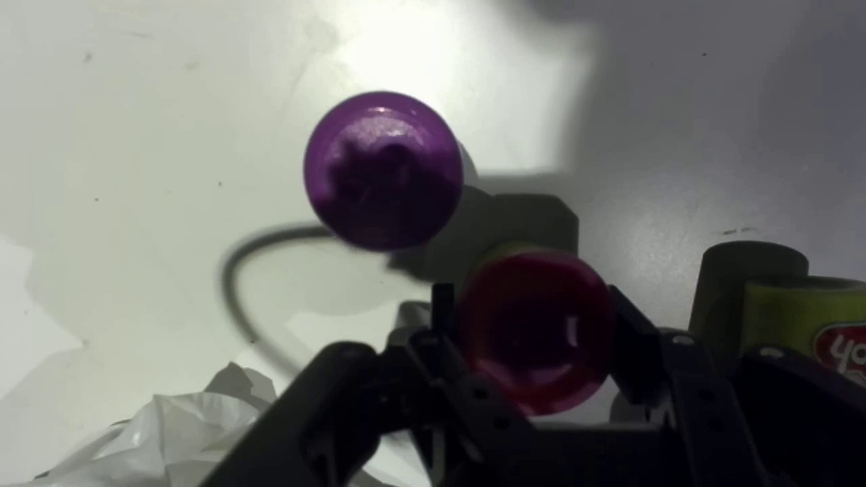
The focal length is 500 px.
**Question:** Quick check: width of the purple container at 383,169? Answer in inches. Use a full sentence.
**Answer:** Edge to edge, the purple container at 383,169 spans 1.8 in.

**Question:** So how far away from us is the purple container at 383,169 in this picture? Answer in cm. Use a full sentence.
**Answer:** Measured from the camera, the purple container at 383,169 is 13.6 cm away.

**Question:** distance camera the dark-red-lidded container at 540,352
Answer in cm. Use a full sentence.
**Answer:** The dark-red-lidded container at 540,352 lies at roughly 14.7 cm from the camera.

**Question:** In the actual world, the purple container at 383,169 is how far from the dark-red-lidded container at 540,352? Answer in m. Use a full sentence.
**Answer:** A string stretched from the purple container at 383,169 to the dark-red-lidded container at 540,352 would measure 0.071 m.

